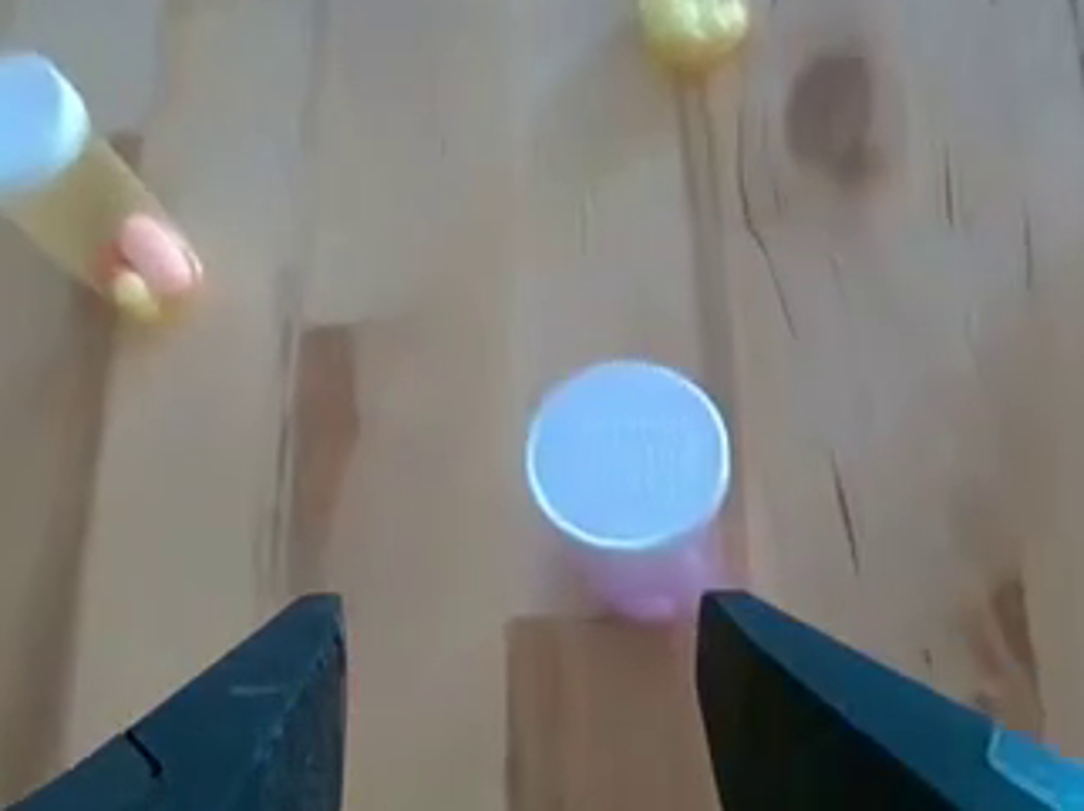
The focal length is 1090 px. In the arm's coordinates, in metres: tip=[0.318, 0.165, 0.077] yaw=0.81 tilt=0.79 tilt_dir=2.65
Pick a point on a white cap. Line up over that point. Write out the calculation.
White cap: at (624, 482)
Where the gripper would land: (630, 742)
Error right in the picture ≈ 0.007 m
Error up in the picture ≈ 0.027 m
Picture right, in the arm's axes = (cos(yaw), sin(yaw)) = (cos(0.81), sin(0.81)) = (0.689, 0.724)
Picture up, in the arm's axes = (-sin(yaw), cos(yaw)) = (-0.724, 0.689)
Move = error right × picture right + error up × picture up = 0.007 × (0.689, 0.724) + 0.027 × (-0.724, 0.689) = (-0.015, 0.024) m
Target = tip + move = (0.318, 0.165) + (-0.015, 0.024) = (0.303, 0.189) m
Distance to move = √((-0.015)² + 0.024²) = 0.028 m
Already lined up (within 0.02 m)? 0.028 ≥ 0.02, so no
